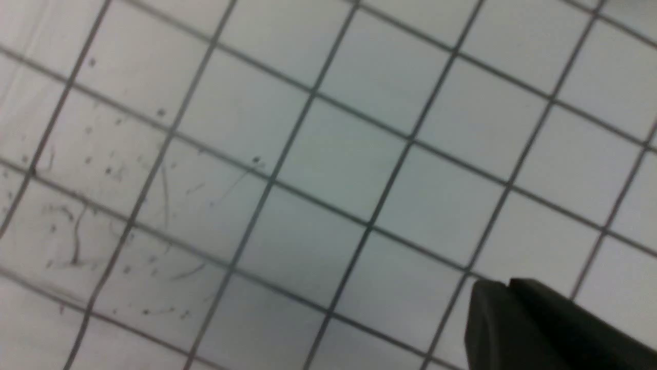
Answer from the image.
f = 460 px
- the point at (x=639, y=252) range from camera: 20.7 centimetres.
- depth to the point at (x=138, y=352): 20.2 centimetres.
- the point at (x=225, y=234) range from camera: 20.2 centimetres.
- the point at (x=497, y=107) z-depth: 20.3 centimetres.
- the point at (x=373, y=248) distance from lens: 20.4 centimetres.
